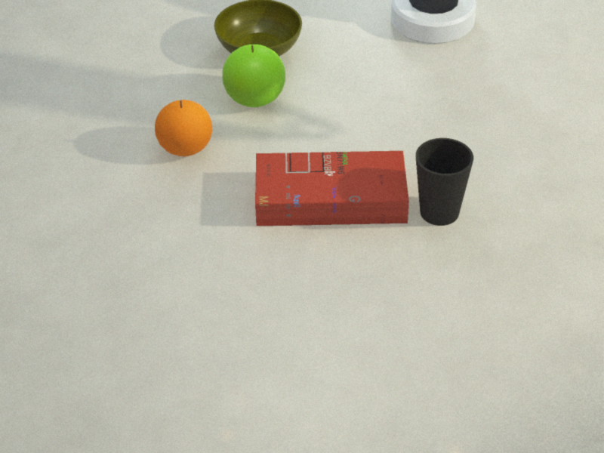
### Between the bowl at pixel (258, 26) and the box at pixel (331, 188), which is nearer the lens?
box

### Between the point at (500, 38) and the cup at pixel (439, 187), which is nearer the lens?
cup at pixel (439, 187)

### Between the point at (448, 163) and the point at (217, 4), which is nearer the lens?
point at (448, 163)

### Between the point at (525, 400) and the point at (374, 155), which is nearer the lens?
point at (525, 400)

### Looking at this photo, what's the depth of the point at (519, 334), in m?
1.32

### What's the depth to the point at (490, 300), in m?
1.35

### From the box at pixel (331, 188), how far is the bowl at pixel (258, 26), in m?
0.39

